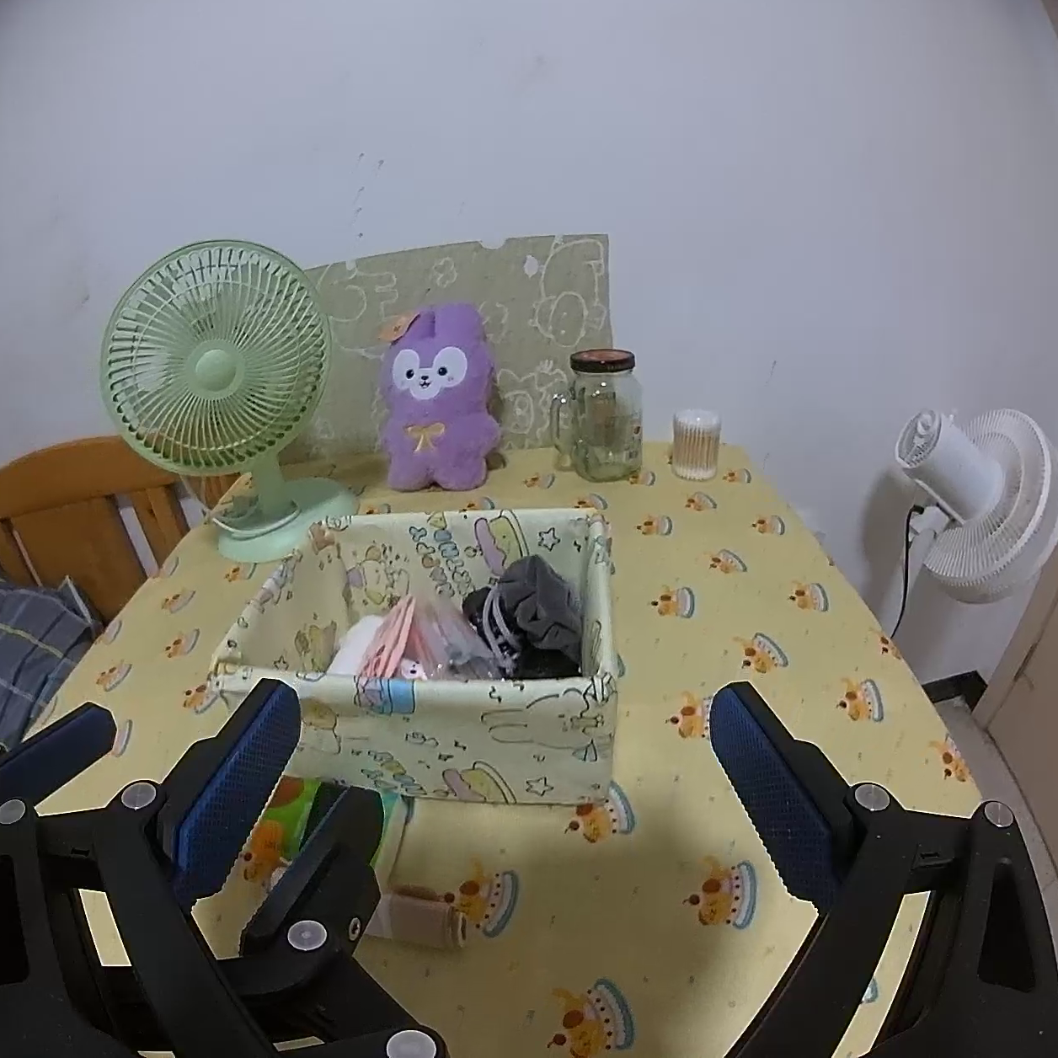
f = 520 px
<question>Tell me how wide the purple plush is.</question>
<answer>0.123 meters</answer>
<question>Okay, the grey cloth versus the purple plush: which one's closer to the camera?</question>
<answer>the grey cloth</answer>
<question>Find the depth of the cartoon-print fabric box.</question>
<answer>0.222 meters</answer>
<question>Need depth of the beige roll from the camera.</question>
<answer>0.179 meters</answer>
